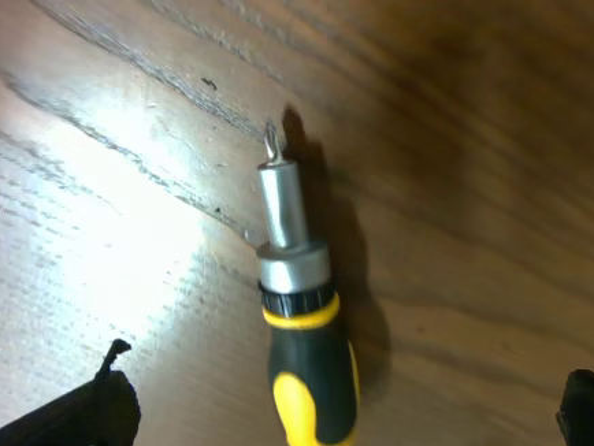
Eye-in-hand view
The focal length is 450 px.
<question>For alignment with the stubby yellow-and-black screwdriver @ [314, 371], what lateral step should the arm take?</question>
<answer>0.010 meters to the left.</answer>
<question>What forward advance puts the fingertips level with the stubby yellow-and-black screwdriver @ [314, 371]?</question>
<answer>Approx. 0.039 meters.</answer>
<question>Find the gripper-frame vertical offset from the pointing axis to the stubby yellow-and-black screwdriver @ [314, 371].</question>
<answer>0.023 meters down.</answer>
